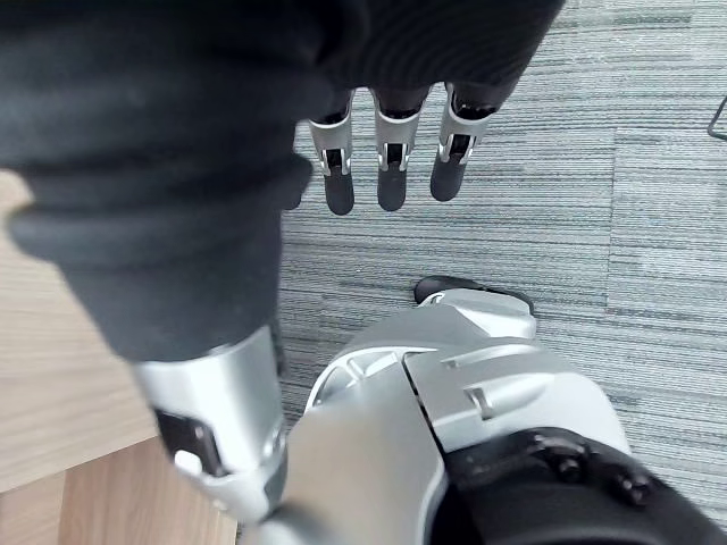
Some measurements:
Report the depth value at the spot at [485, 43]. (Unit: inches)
2.5 in

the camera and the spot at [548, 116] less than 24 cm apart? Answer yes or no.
no

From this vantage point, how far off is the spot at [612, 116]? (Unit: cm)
55.6 cm

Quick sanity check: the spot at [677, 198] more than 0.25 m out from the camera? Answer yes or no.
yes

